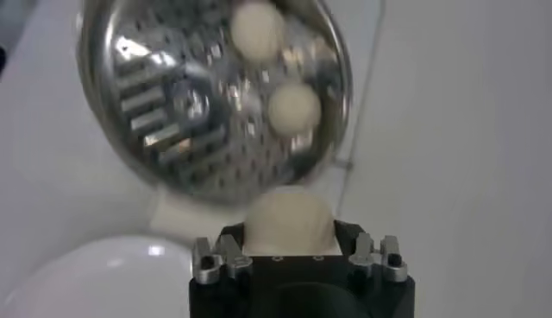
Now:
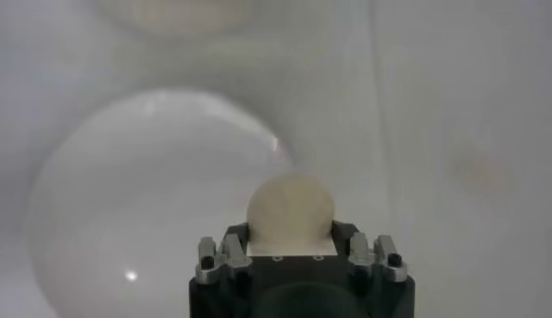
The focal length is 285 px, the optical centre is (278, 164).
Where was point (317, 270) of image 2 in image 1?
on the gripper
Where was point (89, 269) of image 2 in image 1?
out of view
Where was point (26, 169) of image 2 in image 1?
[13, 266]
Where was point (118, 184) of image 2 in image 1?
[81, 296]
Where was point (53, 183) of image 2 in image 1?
[29, 286]
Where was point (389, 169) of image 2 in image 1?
out of view
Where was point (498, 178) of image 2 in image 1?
out of view
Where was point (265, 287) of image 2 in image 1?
on the gripper
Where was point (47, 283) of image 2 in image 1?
out of view
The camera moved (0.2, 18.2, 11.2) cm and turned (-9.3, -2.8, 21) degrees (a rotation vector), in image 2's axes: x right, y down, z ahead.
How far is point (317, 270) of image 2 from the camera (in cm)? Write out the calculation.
Match in image 1: it moves with the camera, so can't triangulate
Estimated depth ~ 15.5 cm
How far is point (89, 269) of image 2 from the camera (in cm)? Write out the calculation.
Match in image 1: out of view, so can't triangulate
Estimated depth ~ 32.2 cm
